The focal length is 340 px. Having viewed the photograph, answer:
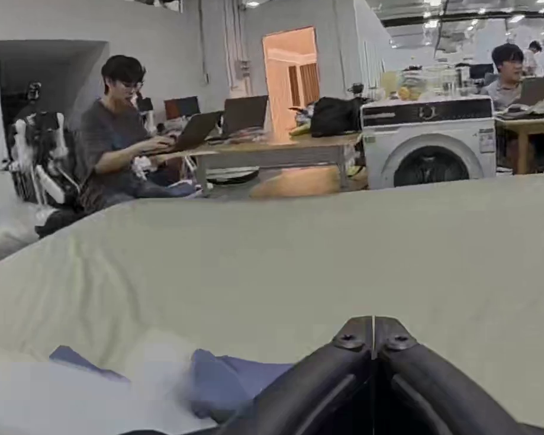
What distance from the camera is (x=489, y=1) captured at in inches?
223.77

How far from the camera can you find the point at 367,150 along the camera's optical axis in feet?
4.652

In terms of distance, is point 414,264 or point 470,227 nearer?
point 414,264

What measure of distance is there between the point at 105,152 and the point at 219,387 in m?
1.610

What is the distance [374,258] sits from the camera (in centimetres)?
65.5

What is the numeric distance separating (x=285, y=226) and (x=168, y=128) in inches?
175.55

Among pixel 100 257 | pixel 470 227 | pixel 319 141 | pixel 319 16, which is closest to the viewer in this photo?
pixel 470 227

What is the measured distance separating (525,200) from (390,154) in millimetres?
719

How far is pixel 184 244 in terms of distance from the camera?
92.7 centimetres

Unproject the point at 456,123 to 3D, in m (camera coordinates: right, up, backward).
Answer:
(0.758, 0.389, -1.210)

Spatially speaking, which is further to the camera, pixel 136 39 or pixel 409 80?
pixel 136 39

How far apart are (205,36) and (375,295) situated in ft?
22.064

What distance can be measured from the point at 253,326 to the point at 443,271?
1.116 feet

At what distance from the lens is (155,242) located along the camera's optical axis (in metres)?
0.971

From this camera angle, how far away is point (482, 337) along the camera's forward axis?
1.204ft

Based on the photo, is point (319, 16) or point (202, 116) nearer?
point (202, 116)

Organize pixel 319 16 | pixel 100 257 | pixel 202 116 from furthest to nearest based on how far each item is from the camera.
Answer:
pixel 319 16, pixel 202 116, pixel 100 257

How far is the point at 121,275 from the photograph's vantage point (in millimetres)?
782

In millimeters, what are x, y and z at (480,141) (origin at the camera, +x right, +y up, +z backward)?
(866, 314, -1195)

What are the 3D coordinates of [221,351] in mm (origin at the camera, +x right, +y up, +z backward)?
(-81, -194, -477)

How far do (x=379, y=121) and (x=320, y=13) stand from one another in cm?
551.1

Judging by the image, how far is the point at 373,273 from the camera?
601 mm

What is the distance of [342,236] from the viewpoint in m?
0.798
